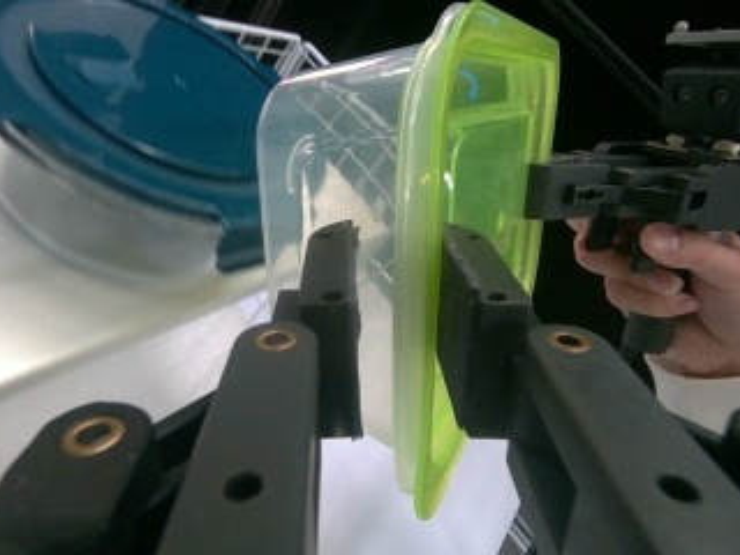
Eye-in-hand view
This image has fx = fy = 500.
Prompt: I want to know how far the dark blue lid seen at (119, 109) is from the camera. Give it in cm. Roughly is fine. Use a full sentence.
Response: The range from the camera to the dark blue lid seen at (119, 109) is 19 centimeters.

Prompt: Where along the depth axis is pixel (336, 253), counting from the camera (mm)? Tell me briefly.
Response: Pixel (336, 253) lies at roughly 104 millimeters from the camera.

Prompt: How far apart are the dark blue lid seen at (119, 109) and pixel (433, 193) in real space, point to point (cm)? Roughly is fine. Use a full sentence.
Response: The vector from the dark blue lid seen at (119, 109) to pixel (433, 193) has a length of 15 centimeters.

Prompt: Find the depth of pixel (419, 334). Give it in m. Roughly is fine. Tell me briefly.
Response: Pixel (419, 334) appears at a camera distance of 0.11 meters.

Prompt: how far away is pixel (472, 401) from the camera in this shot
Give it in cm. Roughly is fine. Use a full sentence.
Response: The estimated depth of pixel (472, 401) from the camera is 9 centimeters.

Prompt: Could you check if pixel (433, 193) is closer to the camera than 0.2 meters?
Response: yep

